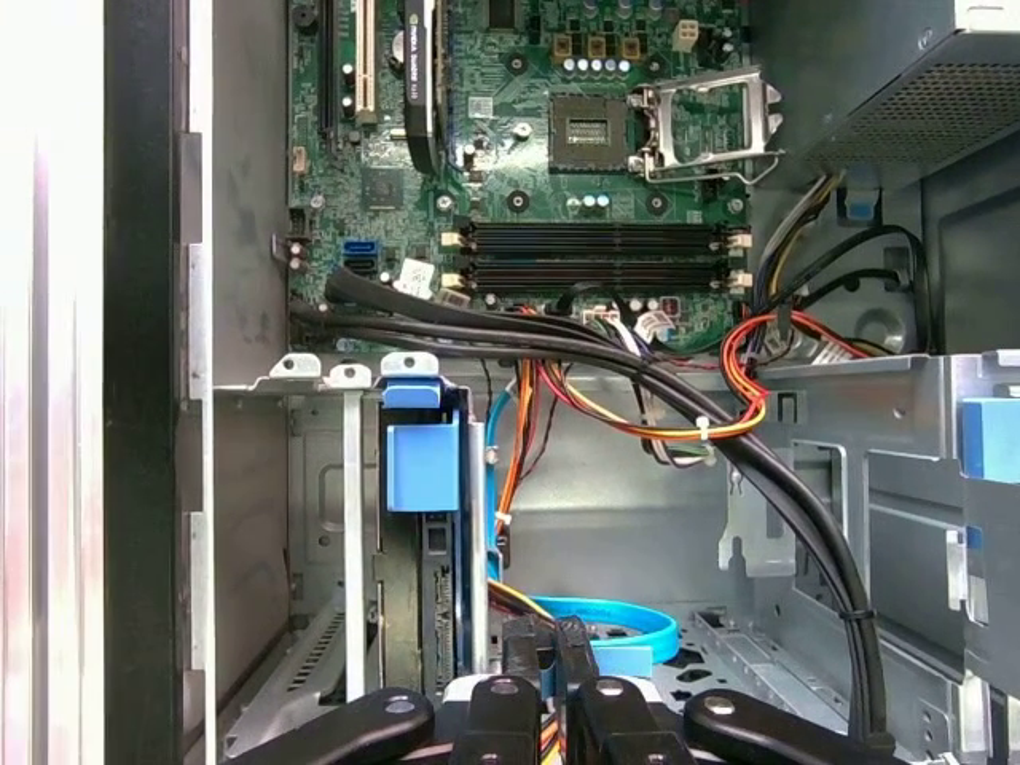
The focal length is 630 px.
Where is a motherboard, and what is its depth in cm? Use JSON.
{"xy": [469, 134], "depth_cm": 33.5}
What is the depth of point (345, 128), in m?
0.330
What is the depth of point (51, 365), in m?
0.340
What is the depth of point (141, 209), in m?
0.171
